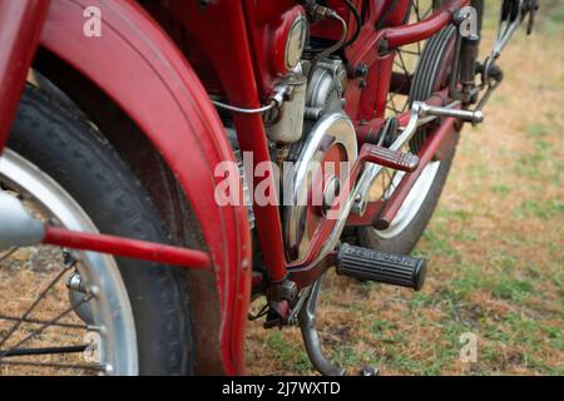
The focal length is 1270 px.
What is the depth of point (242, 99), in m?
1.933
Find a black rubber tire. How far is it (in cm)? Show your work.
Pixel: (117, 217)
Edge pixels: (31, 87), (192, 372)
Size in the image = √((192 - 31)² + (372 - 87)²) = 327 px
Physical size ≈ 45.4 cm
Depth = focal length × physical size / size in the image = 1270 × 45.4 / 327 = 176.3 cm
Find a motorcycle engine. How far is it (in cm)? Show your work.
Pixel: (317, 154)
Edge pixels: (297, 260), (335, 59)
Size in the image = √((335 - 297)² + (260 - 59)²) = 205 px
Physical size ≈ 35.2 cm
Depth = focal length × physical size / size in the image = 1270 × 35.2 / 205 = 218.1 cm
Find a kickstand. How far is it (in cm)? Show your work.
Pixel: (315, 337)
Edge pixels: (303, 305), (337, 375)
Size in the image = √((337 - 303)² + (375 - 305)²) = 78 px
Physical size ≈ 14.6 cm
Depth = focal length × physical size / size in the image = 1270 × 14.6 / 78 = 237.7 cm
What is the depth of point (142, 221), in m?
1.772
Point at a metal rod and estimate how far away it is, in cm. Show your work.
Pixel: (127, 247)
Edge pixels: (45, 234), (209, 261)
Size in the image = √((209 - 45)² + (261 - 234)²) = 166 px
Physical size ≈ 22.2 cm
Depth = focal length × physical size / size in the image = 1270 × 22.2 / 166 = 169.8 cm
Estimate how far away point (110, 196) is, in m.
1.752
